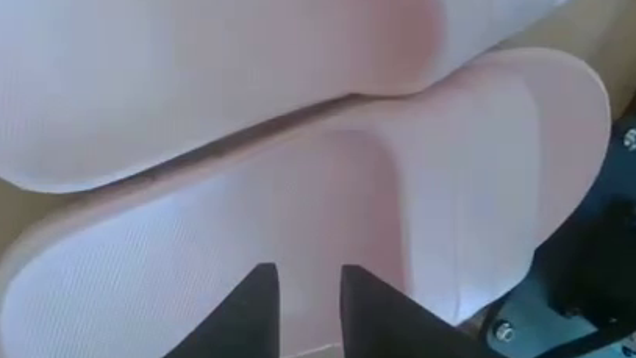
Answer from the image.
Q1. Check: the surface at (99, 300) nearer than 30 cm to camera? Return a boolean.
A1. True

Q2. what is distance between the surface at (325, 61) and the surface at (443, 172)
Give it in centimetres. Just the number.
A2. 5.5

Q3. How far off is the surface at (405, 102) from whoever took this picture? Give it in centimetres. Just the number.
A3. 17.3

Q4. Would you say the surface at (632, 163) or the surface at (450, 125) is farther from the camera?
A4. surface at (632, 163)

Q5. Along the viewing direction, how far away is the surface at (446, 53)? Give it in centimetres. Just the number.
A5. 17.4

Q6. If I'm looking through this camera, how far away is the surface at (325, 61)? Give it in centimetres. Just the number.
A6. 17.7

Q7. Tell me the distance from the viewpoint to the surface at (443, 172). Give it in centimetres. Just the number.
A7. 17.7

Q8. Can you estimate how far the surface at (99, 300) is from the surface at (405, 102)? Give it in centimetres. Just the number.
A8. 12.2

